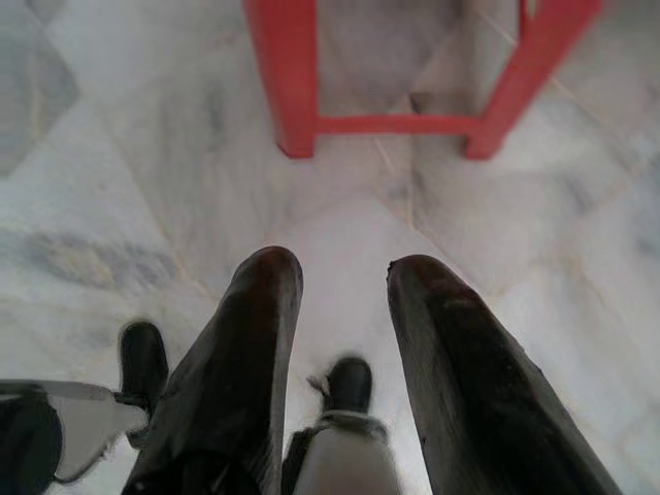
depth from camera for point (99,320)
67.1 cm
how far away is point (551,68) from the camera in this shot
38.7 cm
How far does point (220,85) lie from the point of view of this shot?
67.2 cm
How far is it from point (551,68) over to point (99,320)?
70.7 cm
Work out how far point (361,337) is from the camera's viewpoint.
64.3 cm
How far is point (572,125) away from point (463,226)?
23.5 cm
